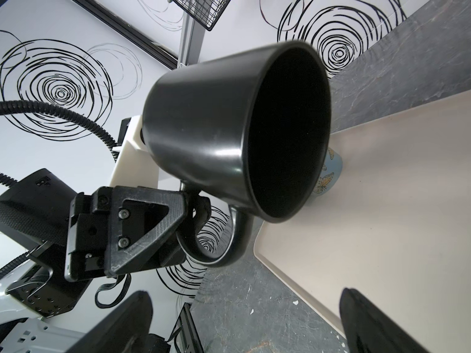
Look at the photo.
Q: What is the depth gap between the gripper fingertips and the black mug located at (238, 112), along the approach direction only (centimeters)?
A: 2.9 centimeters in the pointing direction.
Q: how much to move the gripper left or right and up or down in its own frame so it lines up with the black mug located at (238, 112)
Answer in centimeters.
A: Move 0.1 centimeters left and 7.3 centimeters up.
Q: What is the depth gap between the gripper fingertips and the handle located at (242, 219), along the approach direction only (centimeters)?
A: 3.2 centimeters in the pointing direction.
